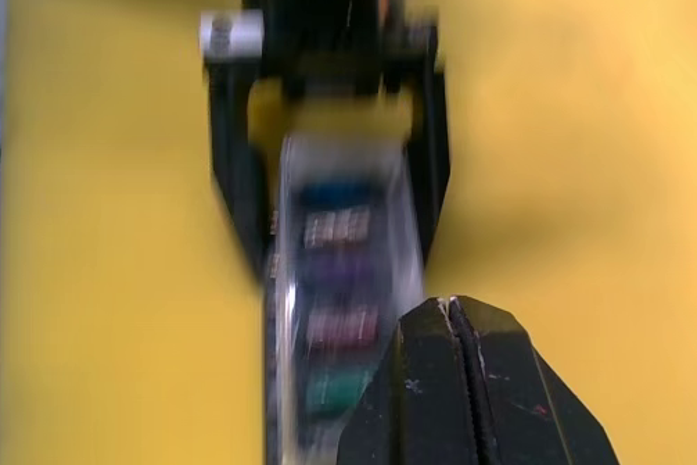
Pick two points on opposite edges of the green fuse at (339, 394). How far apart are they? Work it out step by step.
Actual span ≈ 1.2 cm
Edge pixels: (339, 368), (339, 412)
Span in the image = 412 - 368 = 44 px
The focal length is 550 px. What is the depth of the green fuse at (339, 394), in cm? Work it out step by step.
Distance from the camera = focal length · actual span / span in the image = 550 · 1.2 / 44 = 15.0 cm
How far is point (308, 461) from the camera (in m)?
0.143
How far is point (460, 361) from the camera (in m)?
0.071
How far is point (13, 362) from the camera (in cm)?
16.5
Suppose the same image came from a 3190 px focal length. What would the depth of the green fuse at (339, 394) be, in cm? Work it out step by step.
Distance from the camera = focal length · actual span / span in the image = 3190 · 1.2 / 44 = 87.0 cm
